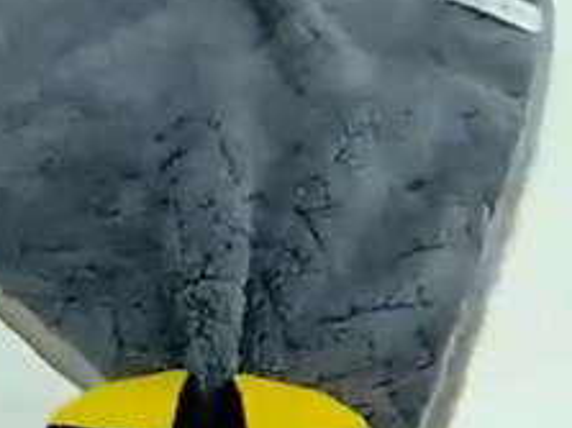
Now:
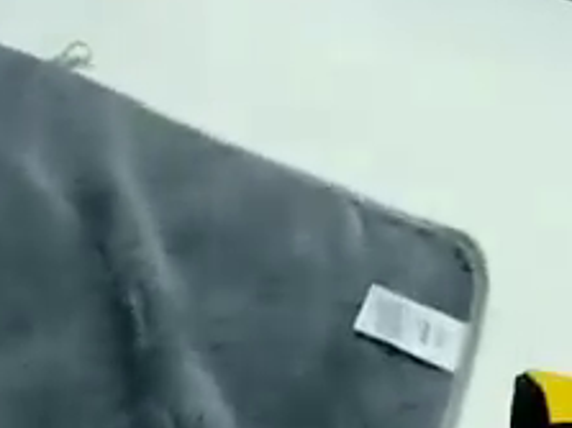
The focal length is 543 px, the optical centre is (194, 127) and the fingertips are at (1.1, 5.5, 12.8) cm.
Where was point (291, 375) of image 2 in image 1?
[398, 27]
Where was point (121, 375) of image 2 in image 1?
[252, 22]
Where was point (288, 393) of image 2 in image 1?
[399, 36]
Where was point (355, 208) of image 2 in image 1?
out of view
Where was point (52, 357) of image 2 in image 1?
[185, 23]
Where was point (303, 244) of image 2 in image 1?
out of view
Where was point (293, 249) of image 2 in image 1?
out of view
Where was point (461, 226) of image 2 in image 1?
out of view
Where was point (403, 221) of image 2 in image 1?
out of view
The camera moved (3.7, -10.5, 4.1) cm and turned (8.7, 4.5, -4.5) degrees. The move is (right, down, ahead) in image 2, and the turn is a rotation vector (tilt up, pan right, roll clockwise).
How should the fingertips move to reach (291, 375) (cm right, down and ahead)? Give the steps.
In image 1: (398, 27)
Lens distortion: too large to triangulate
Estimated depth ≈ 20.0 cm
Right of the camera ≈ 3.9 cm
Down from the camera ≈ 10.0 cm
From the fingertips = (right, down, depth) - fingertips = (3.9, 10.0, 20.0) - (1.1, 5.5, 12.8) = (2.8, 4.5, 7.2) cm
Between the fingers? no
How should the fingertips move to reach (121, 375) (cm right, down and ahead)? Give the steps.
In image 1: (252, 22)
Lens distortion: too large to triangulate
Estimated depth ≈ 19.8 cm
Right of the camera ≈ -2.9 cm
Down from the camera ≈ 9.8 cm
From the fingertips = (right, down, depth) - fingertips = (-2.9, 9.8, 19.8) - (1.1, 5.5, 12.8) = (-4.0, 4.3, 7.0) cm
Between the fingers? no
